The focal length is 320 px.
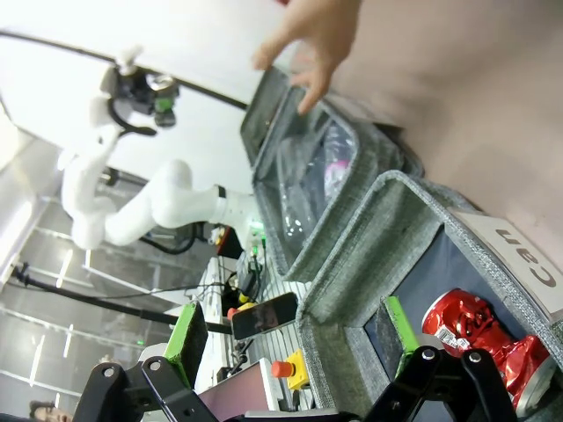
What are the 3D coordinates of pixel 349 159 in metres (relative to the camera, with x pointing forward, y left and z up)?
(0.493, -0.107, 0.092)

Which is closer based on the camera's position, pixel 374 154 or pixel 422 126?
pixel 374 154

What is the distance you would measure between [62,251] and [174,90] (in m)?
3.127

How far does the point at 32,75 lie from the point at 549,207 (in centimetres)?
190.2

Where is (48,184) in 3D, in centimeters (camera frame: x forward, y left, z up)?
(280.1, 252.9, 36.1)

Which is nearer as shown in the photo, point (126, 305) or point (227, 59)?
point (126, 305)

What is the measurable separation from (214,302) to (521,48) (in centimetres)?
113.9

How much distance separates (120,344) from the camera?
2.834m

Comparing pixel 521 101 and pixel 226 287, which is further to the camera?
pixel 226 287

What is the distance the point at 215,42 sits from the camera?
1.194m

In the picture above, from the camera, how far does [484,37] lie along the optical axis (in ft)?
0.945

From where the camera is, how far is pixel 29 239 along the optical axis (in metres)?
2.634

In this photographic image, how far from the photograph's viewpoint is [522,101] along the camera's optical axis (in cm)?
23.9

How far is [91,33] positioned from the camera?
1052mm

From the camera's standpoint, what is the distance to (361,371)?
345 mm

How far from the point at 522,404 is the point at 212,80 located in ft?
4.780

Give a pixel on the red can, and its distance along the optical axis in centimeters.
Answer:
[479, 338], 19.9 centimeters

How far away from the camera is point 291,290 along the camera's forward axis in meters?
0.829
